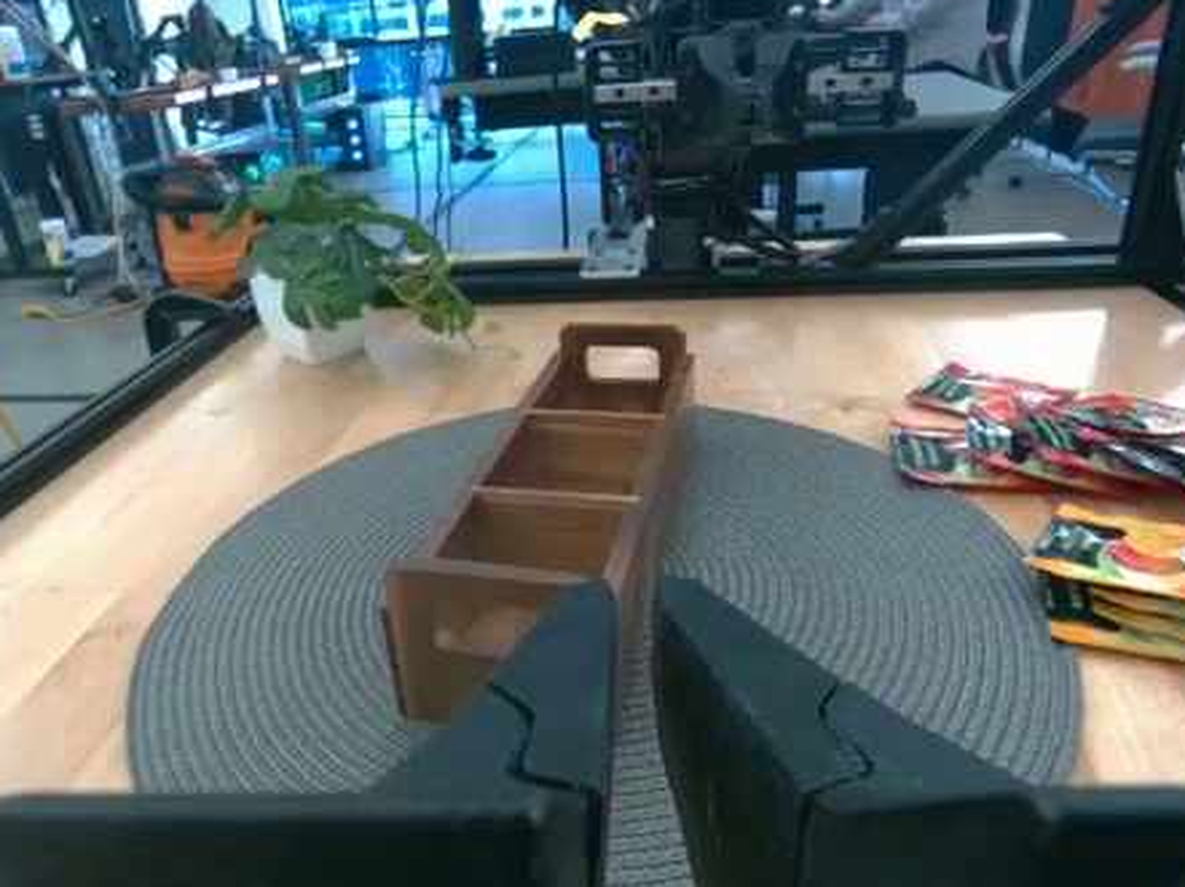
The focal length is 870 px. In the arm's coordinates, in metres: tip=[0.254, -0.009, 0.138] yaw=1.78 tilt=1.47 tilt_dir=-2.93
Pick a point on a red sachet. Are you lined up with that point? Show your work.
Red sachet: pixel (1135, 416)
Spot straight below the gripper: below the picture
Gap right in the picture ≈ 0.275 m
Gap up in the picture ≈ 0.303 m
Picture right, in the arm's axes = (cos(yaw), sin(yaw)) = (cos(1.78), sin(1.78)) = (-0.208, 0.978)
Picture up, in the arm's axes = (-sin(yaw), cos(yaw)) = (-0.978, -0.208)
Move = gap right × picture right + gap up × picture up = 0.275 × (-0.208, 0.978) + 0.303 × (-0.978, -0.208) = (-0.354, 0.206) m
New position = tip + move = (0.254, -0.009) + (-0.354, 0.206) = (-0.100, 0.197) m
Length of the move = √((-0.354)² + 0.206²) = 0.410 m
Lined up (within 0.02 m)? 0.410 ≥ 0.02, so no
